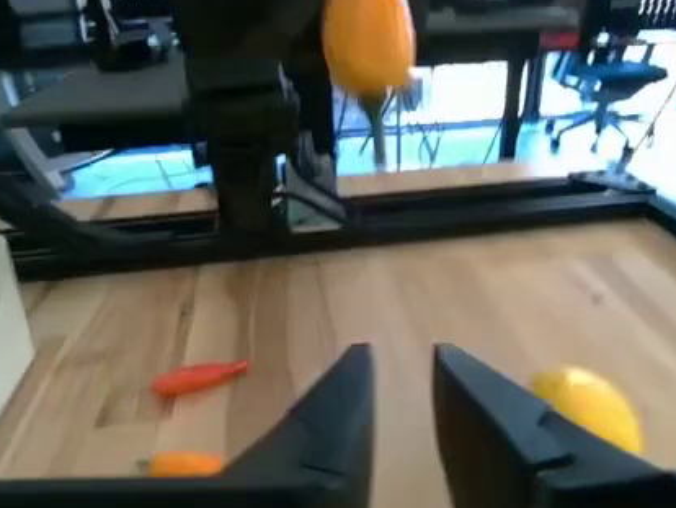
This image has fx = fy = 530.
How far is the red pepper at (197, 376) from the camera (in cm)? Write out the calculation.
Actual size ≈ 5.8 cm
Edges: (150, 388), (247, 364)
Size in pixels = √((247 − 150)² + (388 − 364)²) = 100 px
Depth = focal length × actual size / size in pixels = 530 × 5.8 / 100 = 30.7 cm
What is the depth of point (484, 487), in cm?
7.4
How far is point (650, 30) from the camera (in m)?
1.965
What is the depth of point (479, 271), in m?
0.429
